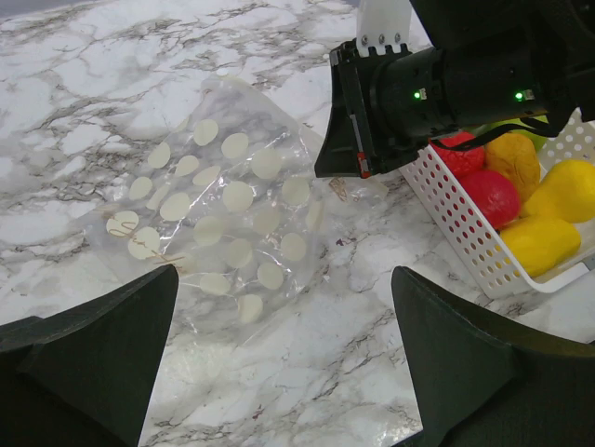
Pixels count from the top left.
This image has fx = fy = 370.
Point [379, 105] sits 10.2in from the camera.
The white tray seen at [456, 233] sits 16.3in from the camera.
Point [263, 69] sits 20.8in from the camera.
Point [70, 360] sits 3.1in from the camera.
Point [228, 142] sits 14.7in from the camera.
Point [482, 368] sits 3.0in from the camera.
